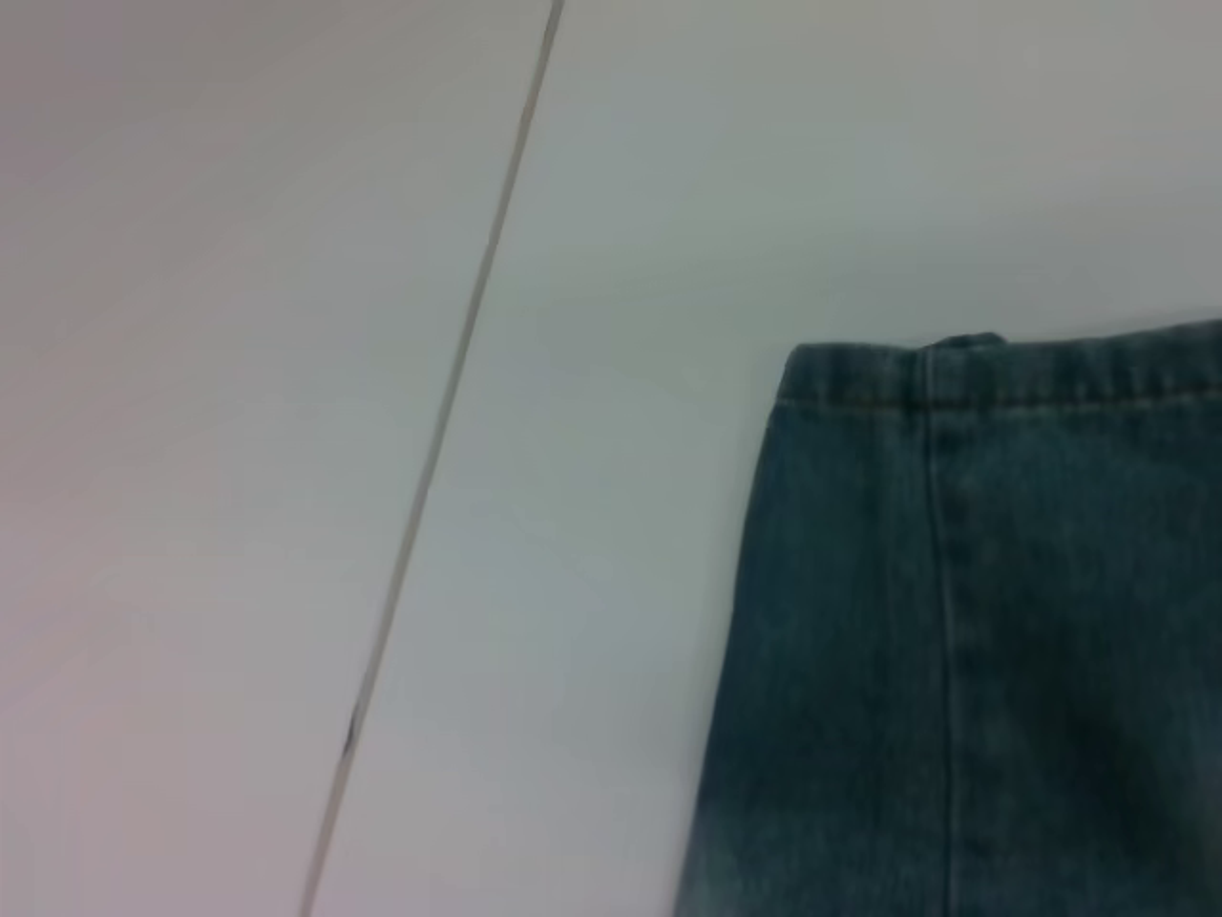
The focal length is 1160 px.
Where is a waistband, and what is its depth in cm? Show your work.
Position in the image: (974, 371)
Edges: (998, 337), (1002, 408)
Apparent size = √((1002 − 998)² + (408 − 337)²) = 71 px
Real size ≈ 2.1 cm
Depth = focal length × real size ÷ apparent size = 1160 × 2.1 ÷ 71 = 34.3 cm
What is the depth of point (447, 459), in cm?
42.9
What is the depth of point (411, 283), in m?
0.480
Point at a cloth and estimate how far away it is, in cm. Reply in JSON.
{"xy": [969, 707], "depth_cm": 30.1}
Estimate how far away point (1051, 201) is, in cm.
36.2
